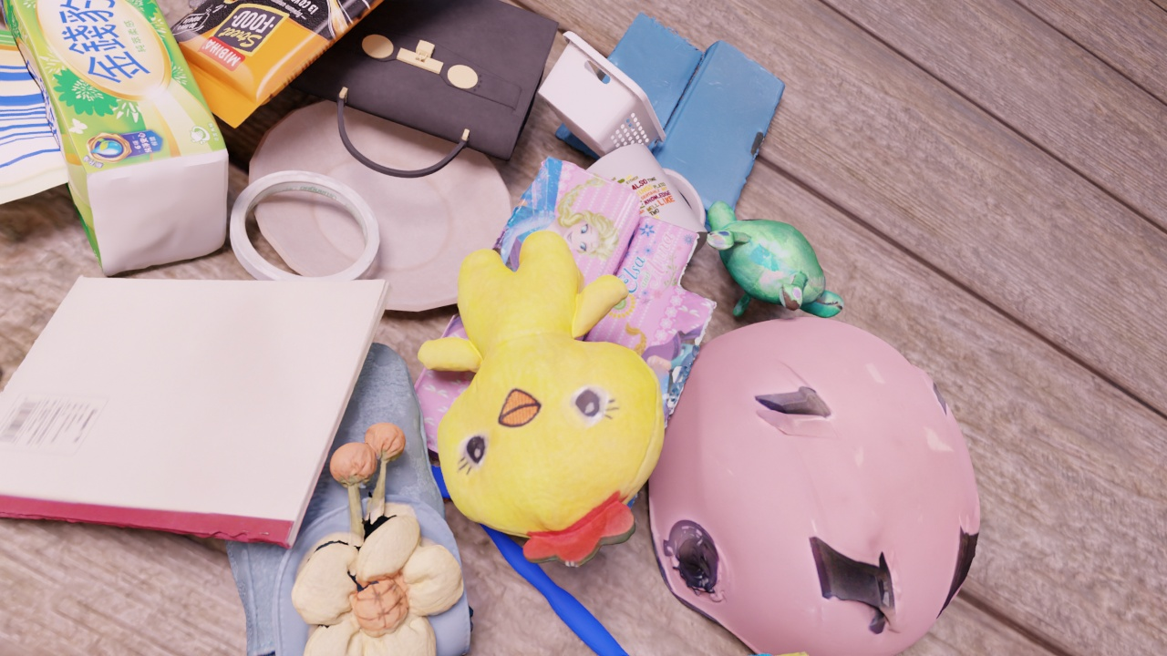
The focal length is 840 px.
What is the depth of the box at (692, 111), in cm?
79.6
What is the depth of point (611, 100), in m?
0.65
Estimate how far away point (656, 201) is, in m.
0.64
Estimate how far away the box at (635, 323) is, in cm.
56.4
